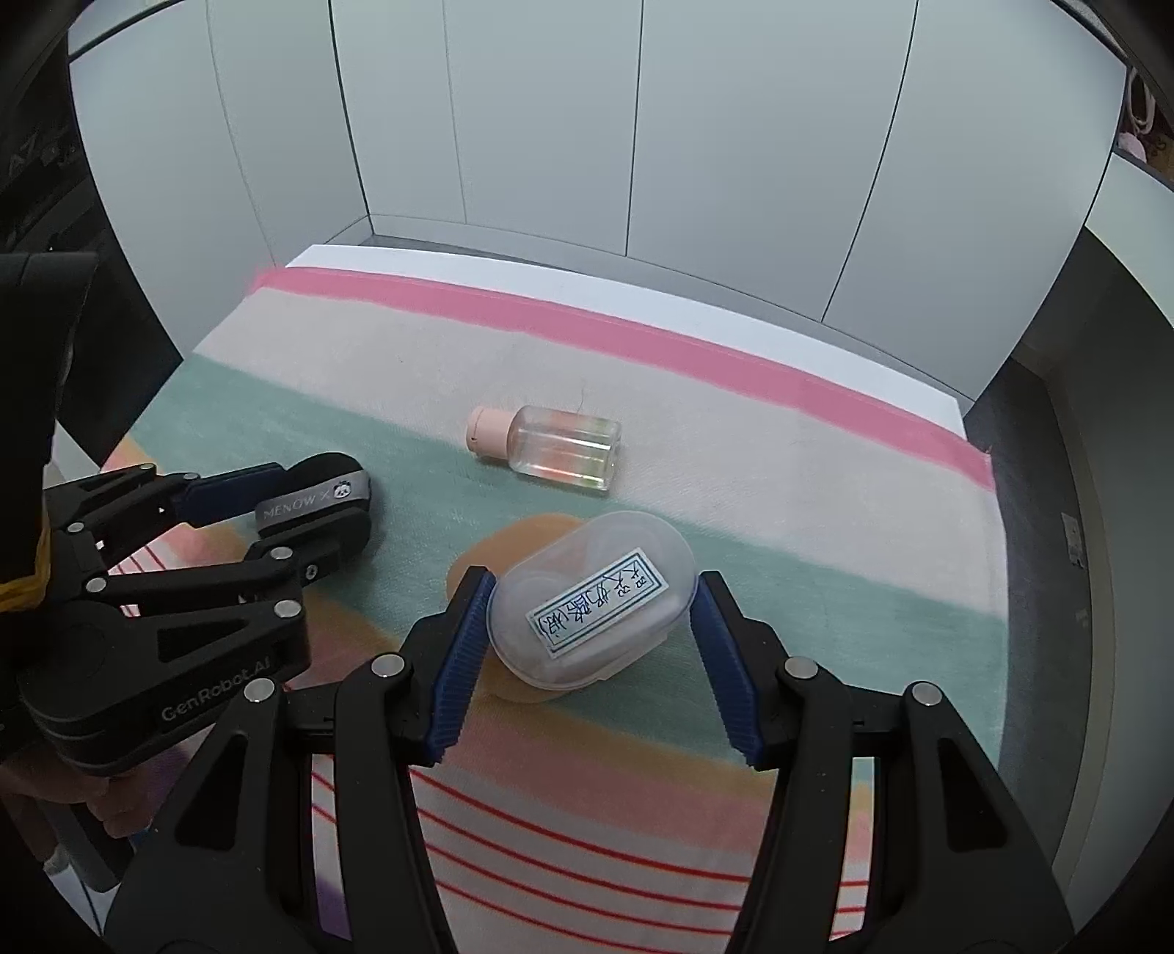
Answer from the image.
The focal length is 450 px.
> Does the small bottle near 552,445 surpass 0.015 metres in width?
yep
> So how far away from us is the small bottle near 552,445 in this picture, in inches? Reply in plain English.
In this image, the depth of the small bottle near 552,445 is roughly 6.9 inches.
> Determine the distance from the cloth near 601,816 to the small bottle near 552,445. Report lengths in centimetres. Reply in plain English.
Straight-line distance, the cloth near 601,816 to the small bottle near 552,445: 13.8 centimetres.
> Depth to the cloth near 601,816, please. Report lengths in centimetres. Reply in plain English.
The estimated depth of the cloth near 601,816 from the camera is 11.4 centimetres.
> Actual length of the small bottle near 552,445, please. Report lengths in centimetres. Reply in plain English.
The longest measurement of the small bottle near 552,445 is around 6.1 centimetres.
